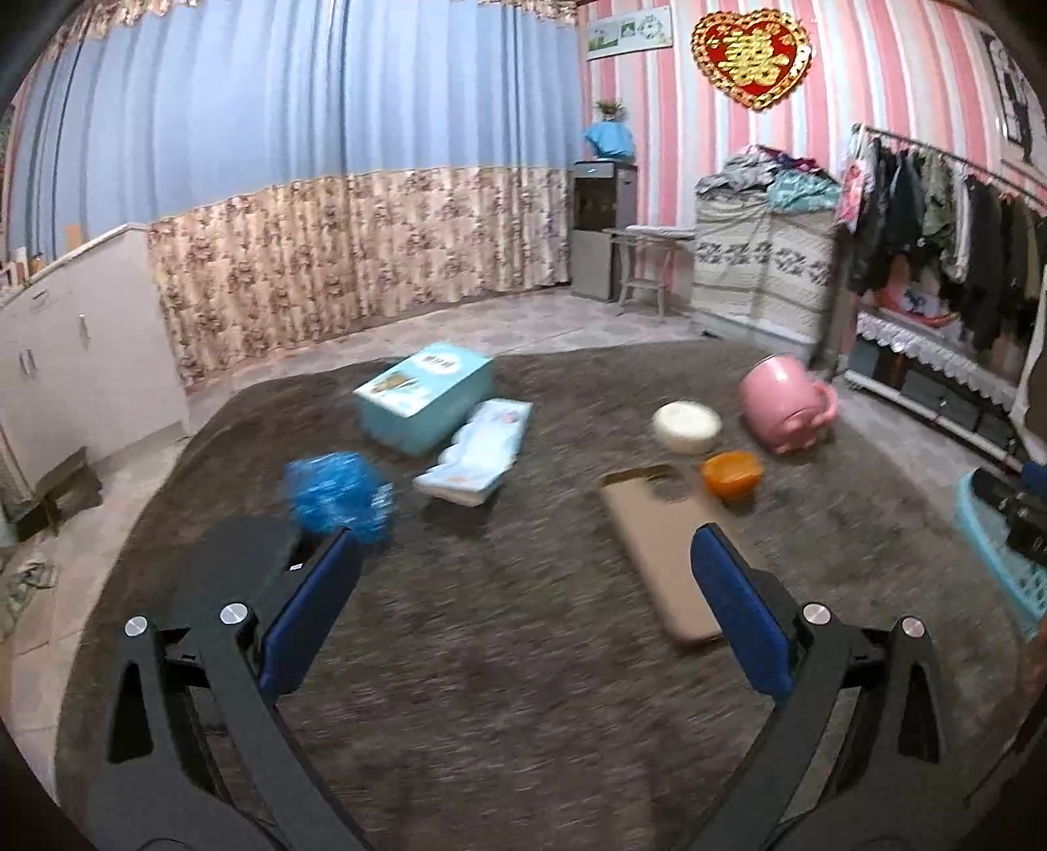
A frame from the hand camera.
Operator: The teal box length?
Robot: 12.8cm.
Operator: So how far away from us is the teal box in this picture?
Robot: 32.1cm.
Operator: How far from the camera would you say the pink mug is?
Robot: 29.6cm.
